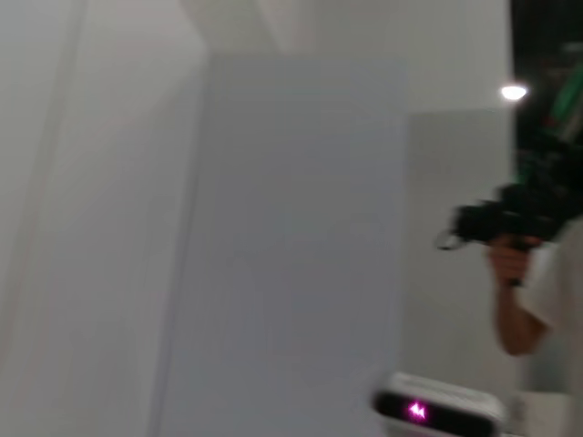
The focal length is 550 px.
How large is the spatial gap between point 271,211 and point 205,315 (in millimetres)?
214

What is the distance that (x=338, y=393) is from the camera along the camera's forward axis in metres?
0.869

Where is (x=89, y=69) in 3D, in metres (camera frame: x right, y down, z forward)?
(-0.250, -0.194, 0.716)

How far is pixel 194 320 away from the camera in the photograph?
0.950m

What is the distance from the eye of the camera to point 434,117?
6.581ft

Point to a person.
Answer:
(534, 272)

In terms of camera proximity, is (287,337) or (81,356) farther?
(287,337)

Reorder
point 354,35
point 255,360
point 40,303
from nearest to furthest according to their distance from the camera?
point 40,303
point 255,360
point 354,35

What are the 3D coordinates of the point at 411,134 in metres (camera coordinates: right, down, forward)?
(0.454, -0.313, 2.009)

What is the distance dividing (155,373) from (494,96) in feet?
5.234

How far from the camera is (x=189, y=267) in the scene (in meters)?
0.980

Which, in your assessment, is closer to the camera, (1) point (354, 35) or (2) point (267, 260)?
(2) point (267, 260)

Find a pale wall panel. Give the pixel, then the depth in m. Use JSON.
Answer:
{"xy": [291, 247], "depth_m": 0.965}

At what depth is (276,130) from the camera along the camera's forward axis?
103.9cm

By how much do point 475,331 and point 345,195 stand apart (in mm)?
1028

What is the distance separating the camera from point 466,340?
70.15 inches

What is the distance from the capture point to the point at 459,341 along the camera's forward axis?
178.5 centimetres

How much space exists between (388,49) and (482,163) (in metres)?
0.573

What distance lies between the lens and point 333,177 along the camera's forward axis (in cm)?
99.5
